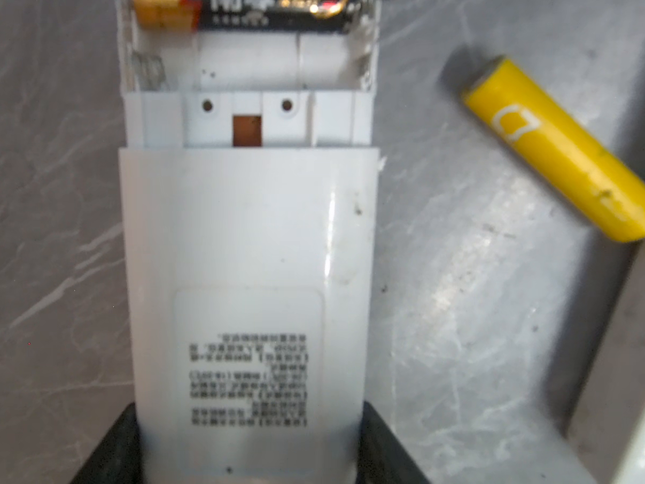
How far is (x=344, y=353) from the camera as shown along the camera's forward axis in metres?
0.078

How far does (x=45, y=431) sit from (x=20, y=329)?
3.8 cm

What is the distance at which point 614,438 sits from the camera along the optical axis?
92mm

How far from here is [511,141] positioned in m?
0.081

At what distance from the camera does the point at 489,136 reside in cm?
8.6

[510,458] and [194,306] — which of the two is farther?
[510,458]

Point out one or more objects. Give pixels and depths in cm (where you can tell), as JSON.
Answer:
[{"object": "yellow battery", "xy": [565, 150], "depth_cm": 7.9}, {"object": "remote control", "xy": [243, 237]}]

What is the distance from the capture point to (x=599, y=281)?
9.6cm

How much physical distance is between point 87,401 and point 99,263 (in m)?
0.048

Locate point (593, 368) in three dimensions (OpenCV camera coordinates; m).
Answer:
(0.060, 0.026, 0.098)

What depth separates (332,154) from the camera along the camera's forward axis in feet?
0.226

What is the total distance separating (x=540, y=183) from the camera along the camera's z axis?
0.089m

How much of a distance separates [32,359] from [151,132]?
3.76 inches

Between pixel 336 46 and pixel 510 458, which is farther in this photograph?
pixel 510 458

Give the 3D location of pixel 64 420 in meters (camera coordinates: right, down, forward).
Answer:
(-0.090, 0.058, 0.113)

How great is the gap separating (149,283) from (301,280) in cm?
3.1

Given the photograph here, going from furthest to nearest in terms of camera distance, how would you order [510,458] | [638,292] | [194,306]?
1. [510,458]
2. [638,292]
3. [194,306]

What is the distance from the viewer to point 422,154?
0.087m
